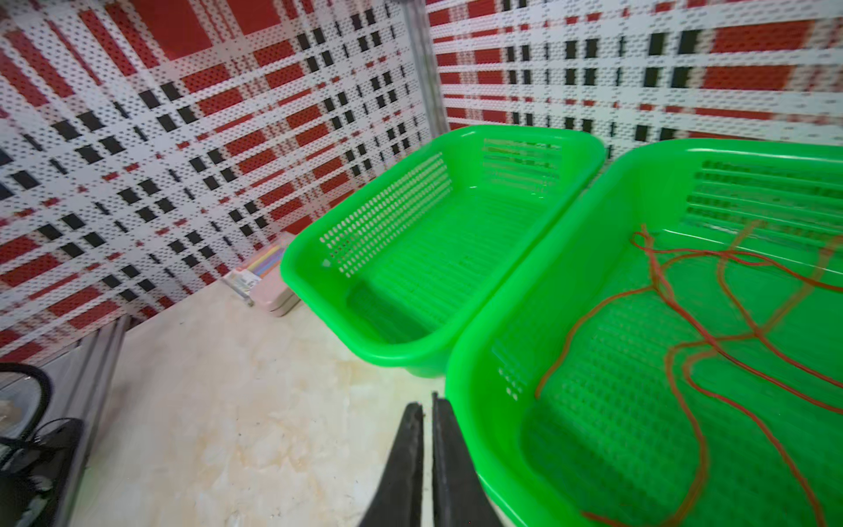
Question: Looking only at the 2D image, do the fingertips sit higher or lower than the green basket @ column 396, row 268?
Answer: The fingertips are lower in the 2D image.

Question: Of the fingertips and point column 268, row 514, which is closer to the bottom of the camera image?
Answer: Point column 268, row 514 is nearer the bottom of the camera image than the fingertips.

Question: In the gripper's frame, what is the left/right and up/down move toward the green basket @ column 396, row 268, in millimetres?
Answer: Go 40 millimetres to the left and 120 millimetres down.

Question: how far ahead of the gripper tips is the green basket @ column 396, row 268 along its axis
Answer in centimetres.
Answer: About 32.0 centimetres.

